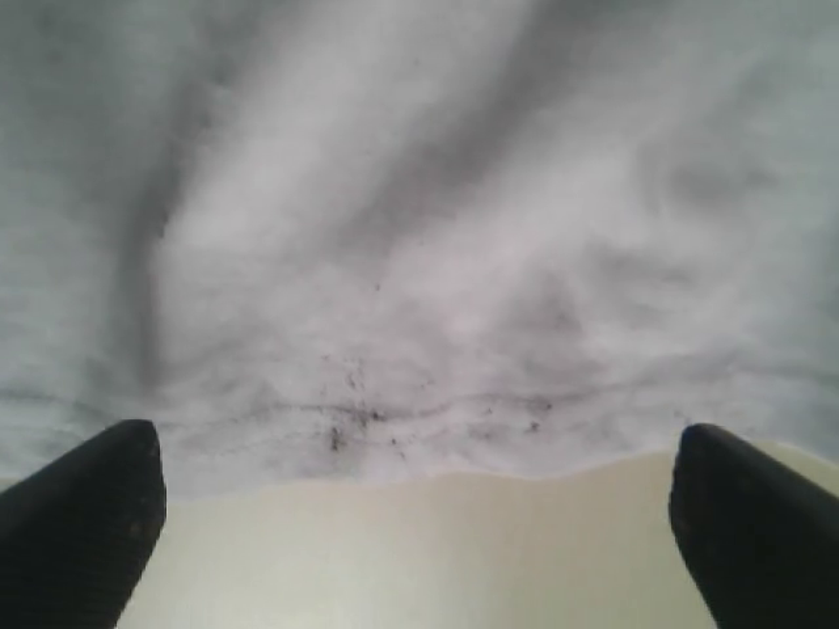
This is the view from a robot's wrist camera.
Estimate how much forward motion is left before the fingertips draw even with the cloth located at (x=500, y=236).
34 millimeters
